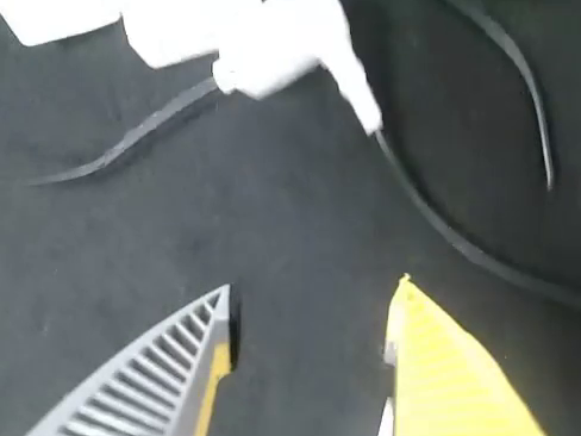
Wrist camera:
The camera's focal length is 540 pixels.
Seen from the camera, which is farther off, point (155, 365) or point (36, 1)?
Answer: Point (36, 1).
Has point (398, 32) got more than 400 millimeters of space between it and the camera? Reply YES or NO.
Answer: NO.
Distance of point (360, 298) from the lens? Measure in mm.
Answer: 225 millimeters.
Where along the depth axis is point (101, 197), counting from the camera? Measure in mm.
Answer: 248 millimeters.
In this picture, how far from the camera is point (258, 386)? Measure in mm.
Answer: 232 millimeters.
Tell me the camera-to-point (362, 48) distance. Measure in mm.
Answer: 227 millimeters.
